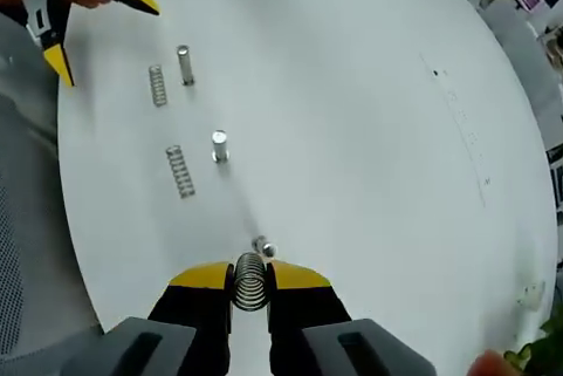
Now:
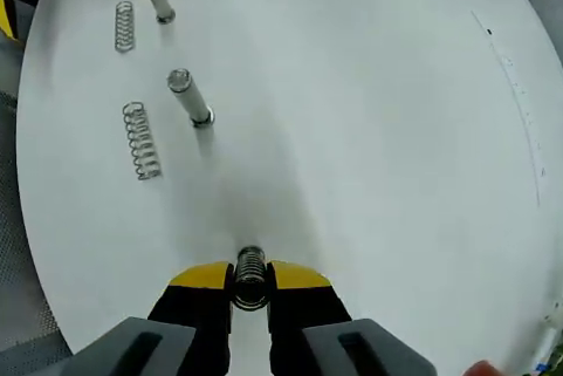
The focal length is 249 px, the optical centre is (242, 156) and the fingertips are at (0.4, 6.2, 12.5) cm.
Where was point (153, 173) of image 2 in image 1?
[190, 192]
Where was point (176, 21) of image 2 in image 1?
[196, 85]
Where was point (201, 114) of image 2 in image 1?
[223, 154]
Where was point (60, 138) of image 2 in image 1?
[109, 168]
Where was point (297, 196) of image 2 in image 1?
[292, 216]
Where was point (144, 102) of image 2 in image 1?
[180, 145]
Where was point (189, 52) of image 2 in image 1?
[209, 109]
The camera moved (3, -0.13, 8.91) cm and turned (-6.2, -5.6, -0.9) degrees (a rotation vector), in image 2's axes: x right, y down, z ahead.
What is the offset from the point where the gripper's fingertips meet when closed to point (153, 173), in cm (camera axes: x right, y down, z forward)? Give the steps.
Same point in image 1: (190, 192)
Lens distortion: small
With the camera's turn undone = (190, 192) rotated by (6.2, 5.6, 0.9) degrees = (215, 164)
Disparity in x = 215 − 153 = 62 px
Pixels from centre = 215 − 242 = -27 px
Depth = (focal length × move right − pixels from centre × move ahead) ÷ disparity = (249 × 3 − (-27) × 8.91) ÷ 62 = (747 − (-240.57)) ÷ 62 = 987.57 ÷ 62 = 15.9 cm
Right of the camera ≈ -5.9 cm
Down from the camera ≈ 1.1 cm
Offset = (right, down, depth) − fingertips = (-5.9, 1.1, 15.9) − (0.4, 6.2, 12.5) = (-6.3, -5.1, 3.4) cm
Is that point where the fingertips would close? no
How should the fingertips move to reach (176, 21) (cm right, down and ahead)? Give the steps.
Same point in image 1: (196, 85)
Lens distortion: too large to triangulate
Depth ≈ 17.7 cm
Right of the camera ≈ -5.4 cm
Down from the camera ≈ -11.0 cm
Offset = (right, down, depth) − fingertips = (-5.4, -11.0, 17.7) − (0.4, 6.2, 12.5) = (-5.8, -17.2, 5.2) cm
Is that point where the fingertips would close? no
